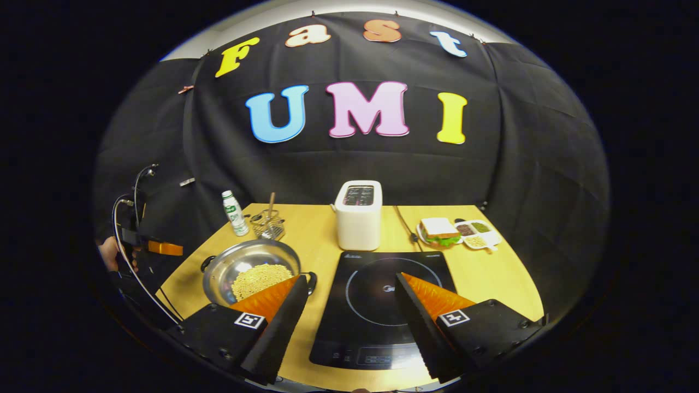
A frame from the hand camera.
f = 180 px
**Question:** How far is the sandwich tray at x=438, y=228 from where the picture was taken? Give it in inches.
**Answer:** Close to 19.7 in.

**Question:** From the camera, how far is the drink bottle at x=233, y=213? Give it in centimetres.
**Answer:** Estimated at 54.9 cm.

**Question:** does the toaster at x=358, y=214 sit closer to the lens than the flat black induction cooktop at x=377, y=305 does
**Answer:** no

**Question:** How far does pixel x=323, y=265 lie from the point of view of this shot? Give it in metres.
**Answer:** Looks like 0.469 m.

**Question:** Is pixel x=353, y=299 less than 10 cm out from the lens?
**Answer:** no

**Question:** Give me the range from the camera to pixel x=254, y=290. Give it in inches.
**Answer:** The depth is 13.6 in.

